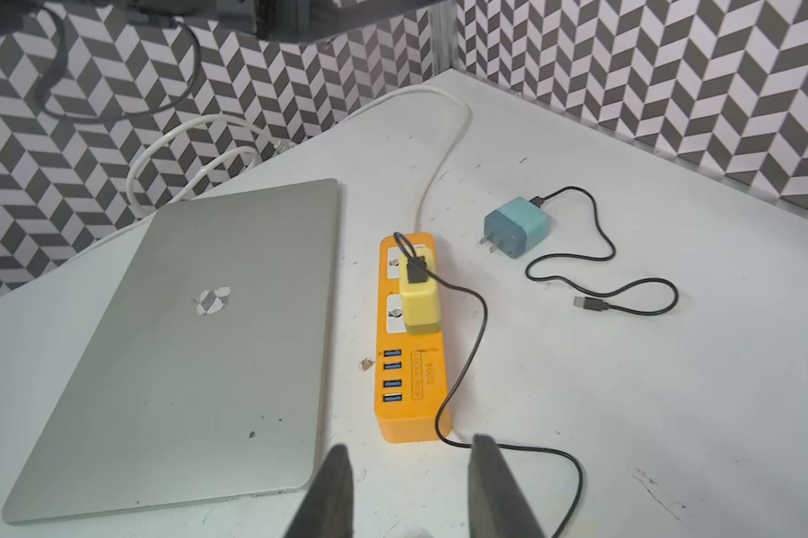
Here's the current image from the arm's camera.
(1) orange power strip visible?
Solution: Yes.
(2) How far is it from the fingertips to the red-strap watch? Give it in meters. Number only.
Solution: No red-strap watch in view.
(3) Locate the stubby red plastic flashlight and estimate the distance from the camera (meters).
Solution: Stubby red plastic flashlight not visible.
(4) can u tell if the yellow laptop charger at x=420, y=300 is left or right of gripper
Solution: right
